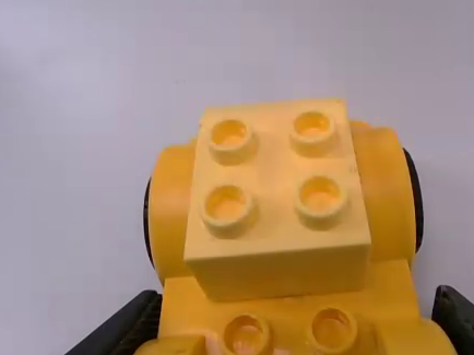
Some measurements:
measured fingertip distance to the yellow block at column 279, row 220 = 33 millimeters
